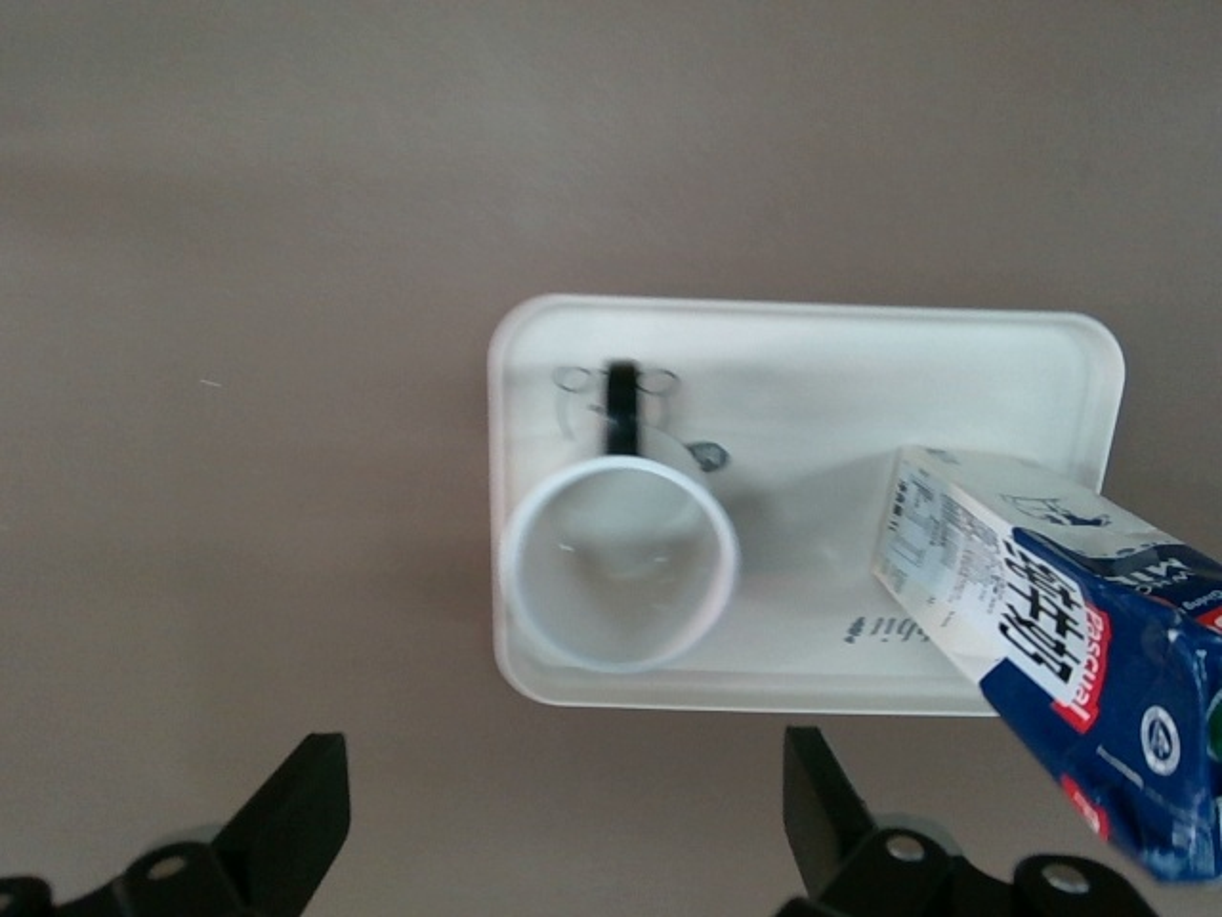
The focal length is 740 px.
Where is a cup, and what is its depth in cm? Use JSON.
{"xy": [619, 566], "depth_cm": 38.9}
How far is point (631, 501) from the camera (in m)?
0.382
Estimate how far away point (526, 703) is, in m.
0.417
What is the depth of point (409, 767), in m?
0.429
